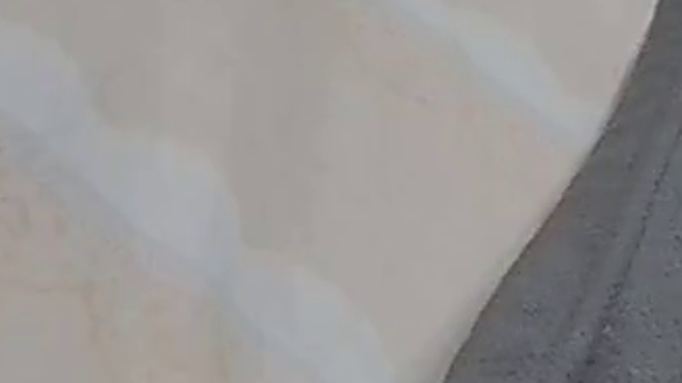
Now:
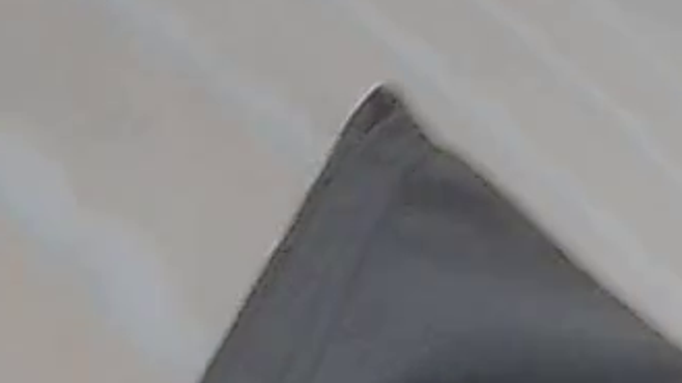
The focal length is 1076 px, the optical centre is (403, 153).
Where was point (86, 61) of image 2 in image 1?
out of view
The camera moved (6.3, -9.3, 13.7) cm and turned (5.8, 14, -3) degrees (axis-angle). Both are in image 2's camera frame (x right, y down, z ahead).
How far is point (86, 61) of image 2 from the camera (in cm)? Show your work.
Match in image 1: out of view, so can't triangulate
Depth by eye ≈ 23.8 cm
